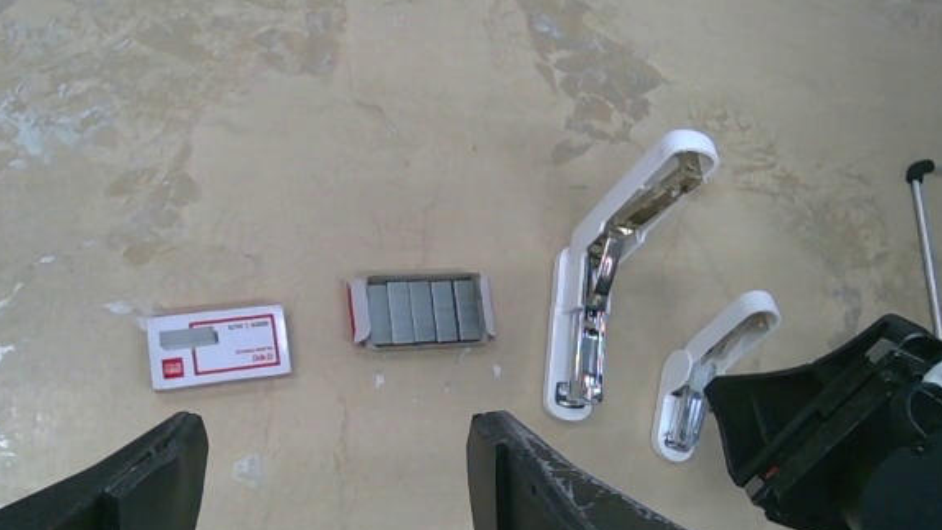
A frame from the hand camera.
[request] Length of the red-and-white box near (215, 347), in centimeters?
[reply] ~6.8 centimeters.
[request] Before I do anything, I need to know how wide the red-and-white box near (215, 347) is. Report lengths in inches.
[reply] ~1.4 inches.
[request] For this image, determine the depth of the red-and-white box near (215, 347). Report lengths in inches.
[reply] ~14.0 inches.
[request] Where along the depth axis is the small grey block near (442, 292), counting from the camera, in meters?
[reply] ~0.404 meters.
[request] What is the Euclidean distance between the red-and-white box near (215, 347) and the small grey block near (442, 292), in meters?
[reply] ~0.131 meters.
